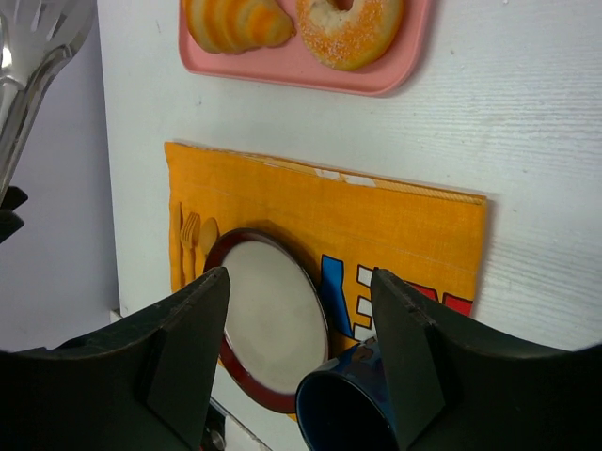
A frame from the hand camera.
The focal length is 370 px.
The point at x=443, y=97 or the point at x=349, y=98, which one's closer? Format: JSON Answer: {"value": "point at x=443, y=97"}
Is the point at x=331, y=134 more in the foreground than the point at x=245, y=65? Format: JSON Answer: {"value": true}
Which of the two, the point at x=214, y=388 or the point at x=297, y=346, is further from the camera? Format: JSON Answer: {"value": "point at x=214, y=388"}
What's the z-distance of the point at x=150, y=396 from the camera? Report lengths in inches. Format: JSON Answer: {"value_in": 3.0}
